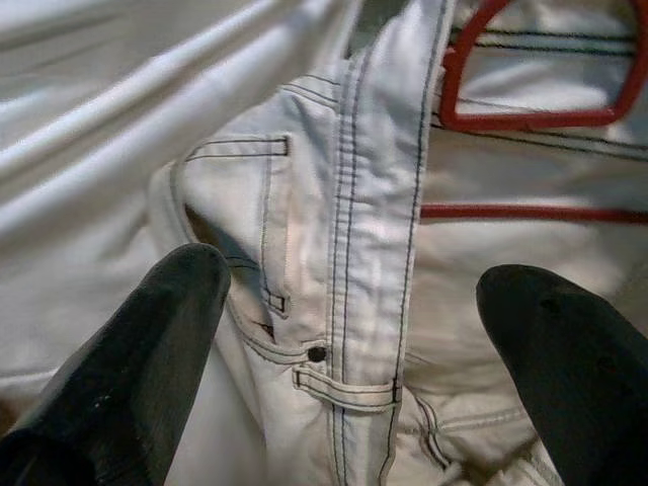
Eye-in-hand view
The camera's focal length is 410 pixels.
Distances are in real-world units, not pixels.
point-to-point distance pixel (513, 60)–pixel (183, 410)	145 mm.
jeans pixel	(334, 253)
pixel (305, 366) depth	177 mm.
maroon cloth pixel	Maroon cloth not visible.
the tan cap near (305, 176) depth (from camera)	Not in the image.
